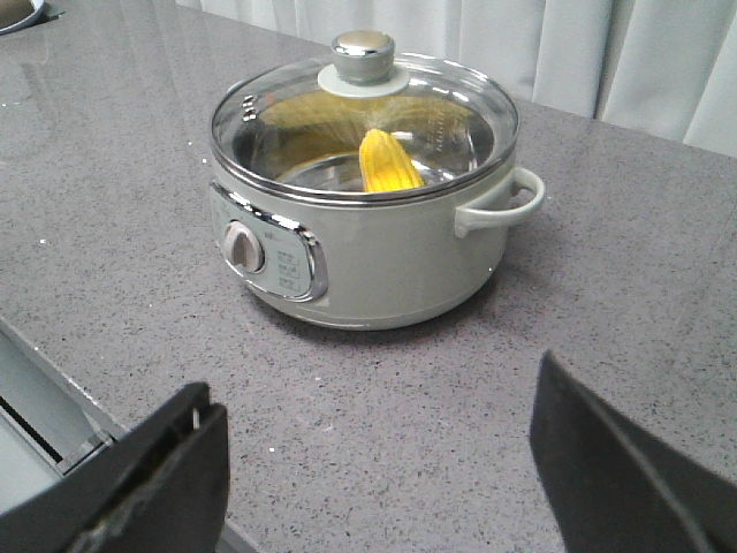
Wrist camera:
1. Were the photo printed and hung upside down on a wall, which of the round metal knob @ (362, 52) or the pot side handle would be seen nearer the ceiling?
The pot side handle
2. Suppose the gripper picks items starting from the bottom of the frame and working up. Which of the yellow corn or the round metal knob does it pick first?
The yellow corn
